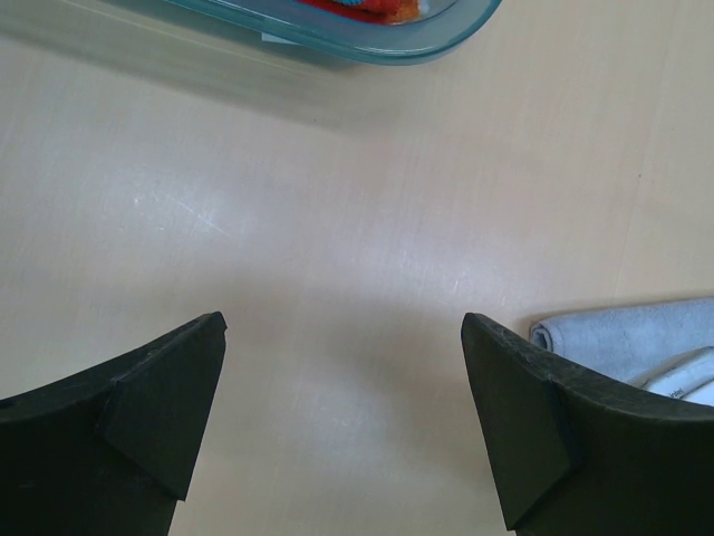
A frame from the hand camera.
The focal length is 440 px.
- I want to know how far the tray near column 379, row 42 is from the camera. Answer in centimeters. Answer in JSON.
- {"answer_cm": 19.7}
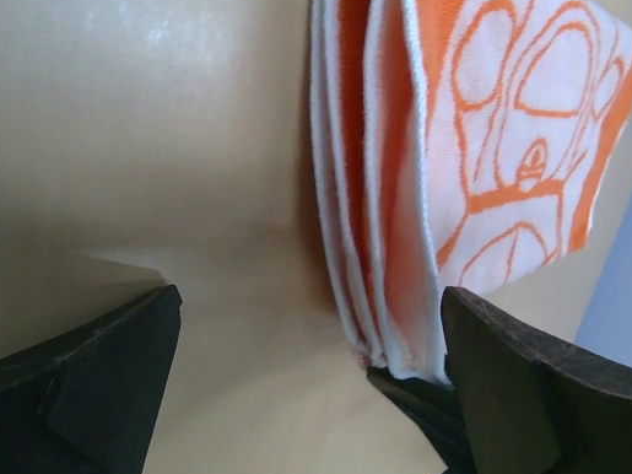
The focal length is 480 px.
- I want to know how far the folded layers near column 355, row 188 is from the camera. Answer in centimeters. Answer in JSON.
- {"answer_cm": 16.7}
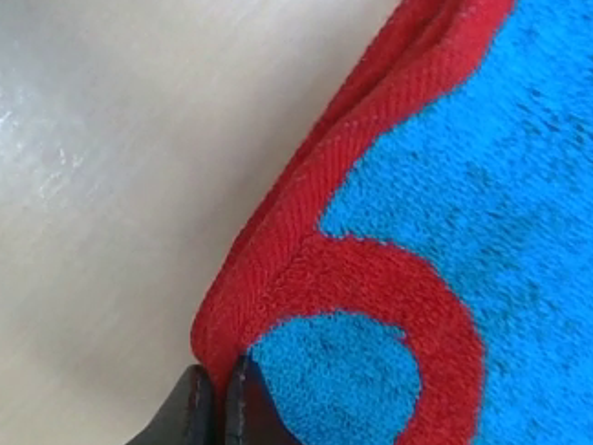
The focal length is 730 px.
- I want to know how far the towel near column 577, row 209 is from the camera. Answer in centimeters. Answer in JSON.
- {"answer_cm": 14.7}
